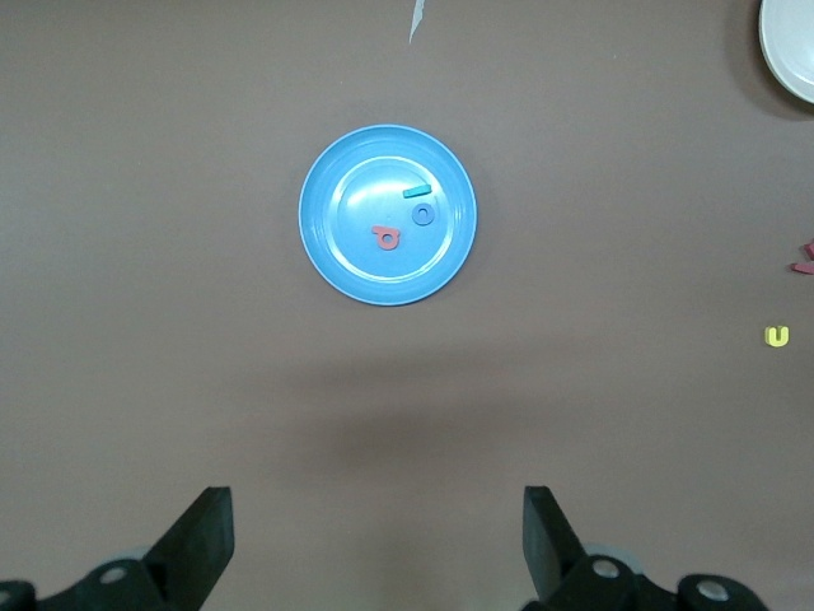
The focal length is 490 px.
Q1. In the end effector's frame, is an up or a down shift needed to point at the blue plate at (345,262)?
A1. up

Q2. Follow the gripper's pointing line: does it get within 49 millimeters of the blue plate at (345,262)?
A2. No.

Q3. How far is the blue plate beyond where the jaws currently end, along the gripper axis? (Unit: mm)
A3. 413

